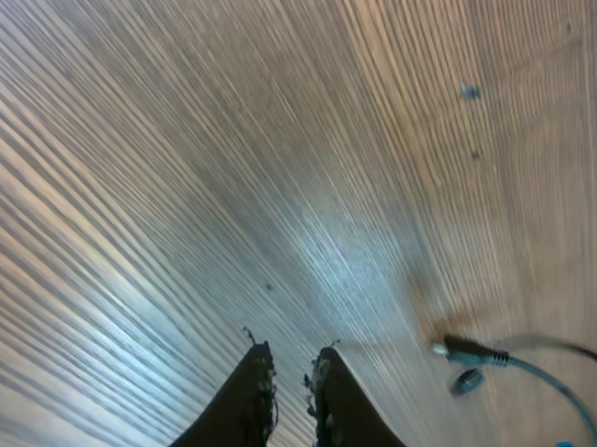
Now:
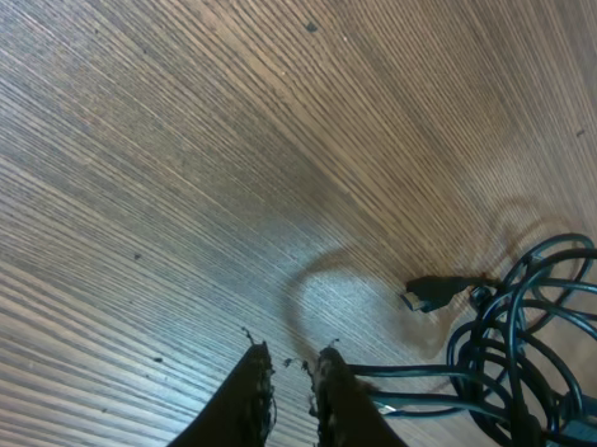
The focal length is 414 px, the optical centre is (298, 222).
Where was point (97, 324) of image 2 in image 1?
[214, 328]
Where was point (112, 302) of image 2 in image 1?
[233, 315]
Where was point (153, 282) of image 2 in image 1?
[269, 308]
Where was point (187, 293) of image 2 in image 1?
[289, 322]
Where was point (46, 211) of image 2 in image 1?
[223, 239]
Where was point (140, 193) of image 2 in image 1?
[295, 243]
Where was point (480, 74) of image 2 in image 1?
[577, 214]
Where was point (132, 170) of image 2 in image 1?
[299, 225]
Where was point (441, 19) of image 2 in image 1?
[569, 169]
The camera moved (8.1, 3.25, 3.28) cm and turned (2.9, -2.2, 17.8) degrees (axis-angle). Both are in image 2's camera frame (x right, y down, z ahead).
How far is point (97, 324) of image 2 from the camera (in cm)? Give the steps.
Match in image 1: (214, 328)
Lens distortion: small
Corrected for the turn = (214, 328) rotated by (-2.9, 2.2, -17.8) degrees = (269, 368)
Shift in x = 269 - 97 = 172 px
Pixels from centre = 269 - 298 = -29 px
Depth = (focal length × move right - pixels from centre × move ahead) / shift = (414 × 8.1 - (-29) × 3.28) / 172 = (3353.4 - (-95.12)) / 172 = 3448.52 / 172 = 20.0 cm
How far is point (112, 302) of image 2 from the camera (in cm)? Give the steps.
Match in image 1: (233, 315)
Lens distortion: small
Corrected for the turn = (233, 315) rotated by (-2.9, 2.2, -17.8) degrees = (283, 350)
Shift in x = 283 - 112 = 171 px
Pixels from centre = 283 - 298 = -15 px
Depth = (focal length × move right - pixels from centre × move ahead) / shift = (414 × 8.1 - (-15) × 3.28) / 171 = (3353.4 - (-49.2)) / 171 = 3402.6 / 171 = 19.9 cm
